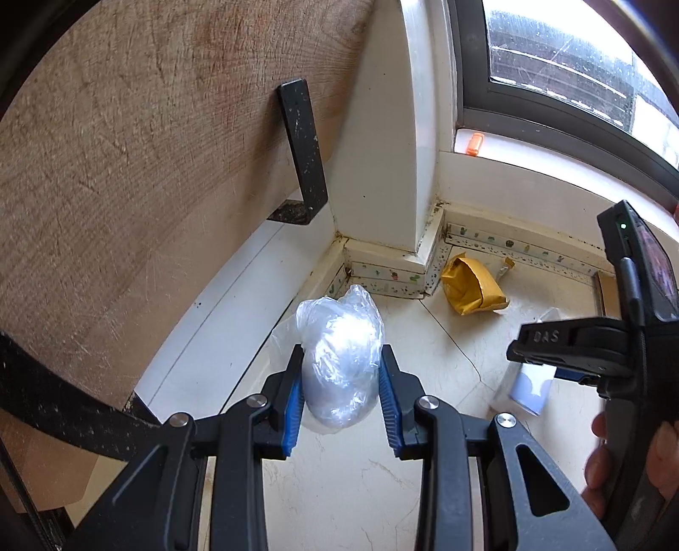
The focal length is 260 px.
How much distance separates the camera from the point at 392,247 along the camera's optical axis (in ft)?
0.872

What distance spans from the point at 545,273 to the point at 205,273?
13.90 inches

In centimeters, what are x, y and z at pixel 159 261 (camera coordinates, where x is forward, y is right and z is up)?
(7.8, -6.4, 0.9)

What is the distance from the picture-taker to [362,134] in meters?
0.181

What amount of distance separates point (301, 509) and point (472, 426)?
6.95 inches

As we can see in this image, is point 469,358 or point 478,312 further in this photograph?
point 478,312

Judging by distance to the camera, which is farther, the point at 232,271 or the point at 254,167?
the point at 232,271

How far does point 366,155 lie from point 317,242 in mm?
98

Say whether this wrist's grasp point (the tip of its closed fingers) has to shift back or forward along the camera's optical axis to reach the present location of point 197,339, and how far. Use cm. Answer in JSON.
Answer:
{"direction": "forward", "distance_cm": 2.0}

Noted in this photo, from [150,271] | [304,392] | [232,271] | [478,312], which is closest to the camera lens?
[150,271]

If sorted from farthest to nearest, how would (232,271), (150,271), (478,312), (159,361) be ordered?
(478,312) → (232,271) → (159,361) → (150,271)

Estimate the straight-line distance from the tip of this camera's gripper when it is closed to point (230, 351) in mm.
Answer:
97

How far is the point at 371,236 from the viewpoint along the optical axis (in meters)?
0.267

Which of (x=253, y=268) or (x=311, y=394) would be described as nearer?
(x=311, y=394)

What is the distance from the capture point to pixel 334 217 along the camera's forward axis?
0.270 meters

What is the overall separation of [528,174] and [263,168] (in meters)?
0.279

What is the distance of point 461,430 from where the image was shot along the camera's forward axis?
0.202 ft

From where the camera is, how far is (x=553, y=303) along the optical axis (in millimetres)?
226

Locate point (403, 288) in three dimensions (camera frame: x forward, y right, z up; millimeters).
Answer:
(274, 71, -2)

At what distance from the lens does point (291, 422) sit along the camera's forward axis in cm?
7.5

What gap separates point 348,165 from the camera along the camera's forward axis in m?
0.212

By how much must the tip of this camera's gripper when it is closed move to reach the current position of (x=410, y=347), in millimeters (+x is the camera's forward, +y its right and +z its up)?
(104, 68, -21)

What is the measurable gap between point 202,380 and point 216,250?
103 mm

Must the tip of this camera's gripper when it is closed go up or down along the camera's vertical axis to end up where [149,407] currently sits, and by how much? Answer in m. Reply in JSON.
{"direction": "down", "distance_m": 0.040}

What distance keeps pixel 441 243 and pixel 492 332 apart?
5.07 inches

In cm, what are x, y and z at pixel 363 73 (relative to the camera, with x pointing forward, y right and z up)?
(13.7, 1.8, 15.0)

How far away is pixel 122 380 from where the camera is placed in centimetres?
7.4
